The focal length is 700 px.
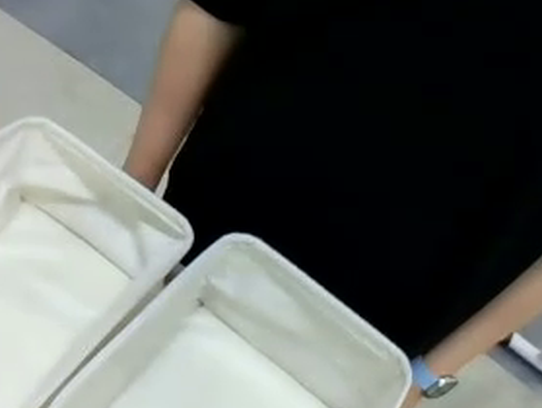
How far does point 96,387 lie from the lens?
1.852 feet

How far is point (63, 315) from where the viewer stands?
682 mm

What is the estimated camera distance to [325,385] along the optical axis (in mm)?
700

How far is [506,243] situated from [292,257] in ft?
0.753

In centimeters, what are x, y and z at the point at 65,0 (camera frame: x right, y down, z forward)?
(-75.4, -75.8, 245.6)

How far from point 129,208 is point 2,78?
1.607 m

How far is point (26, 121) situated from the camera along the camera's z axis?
67.9 cm

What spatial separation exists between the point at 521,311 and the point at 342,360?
0.203 meters

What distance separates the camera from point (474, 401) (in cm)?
191.8

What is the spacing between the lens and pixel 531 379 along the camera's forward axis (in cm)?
204.7

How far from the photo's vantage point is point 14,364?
63.1 centimetres

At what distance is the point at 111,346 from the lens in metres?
0.540

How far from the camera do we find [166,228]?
2.230 ft

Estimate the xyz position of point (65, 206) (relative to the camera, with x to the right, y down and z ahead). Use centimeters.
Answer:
(-22.3, -0.1, 74.4)

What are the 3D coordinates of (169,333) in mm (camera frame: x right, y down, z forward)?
(-100, 124, 676)

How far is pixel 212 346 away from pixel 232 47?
31.0 centimetres
